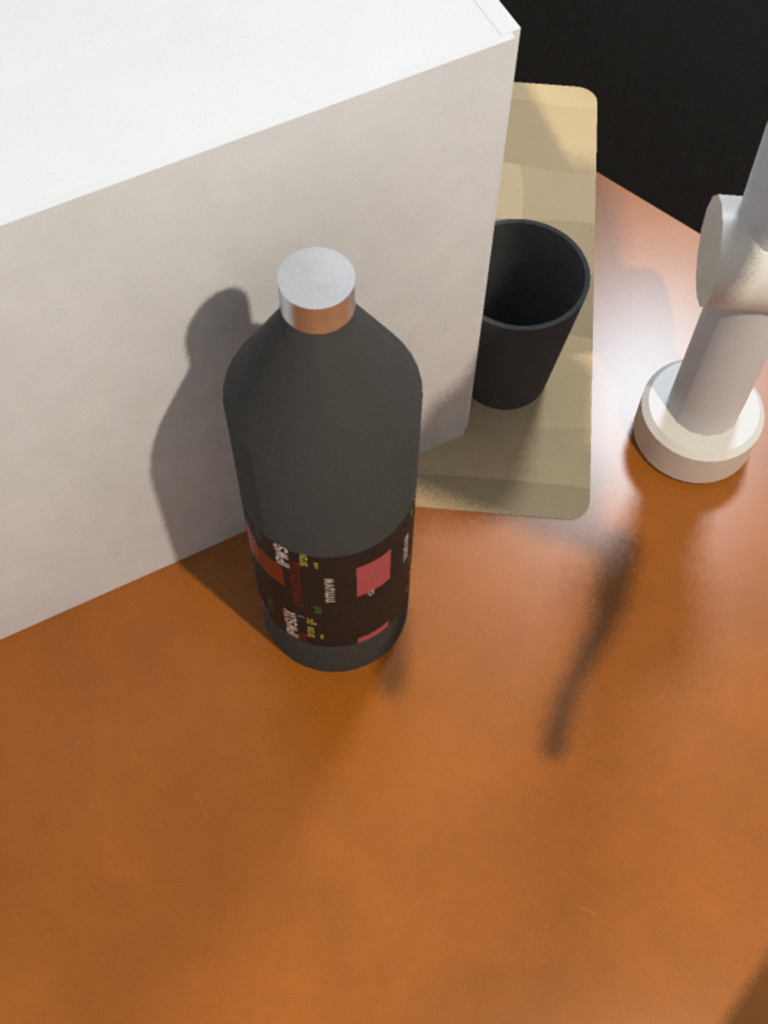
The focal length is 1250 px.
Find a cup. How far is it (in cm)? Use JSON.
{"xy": [526, 296], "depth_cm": 80.7}
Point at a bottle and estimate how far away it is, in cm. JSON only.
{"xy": [327, 466], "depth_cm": 52.6}
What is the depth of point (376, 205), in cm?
57.5
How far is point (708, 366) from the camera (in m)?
0.717
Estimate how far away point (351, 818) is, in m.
0.694
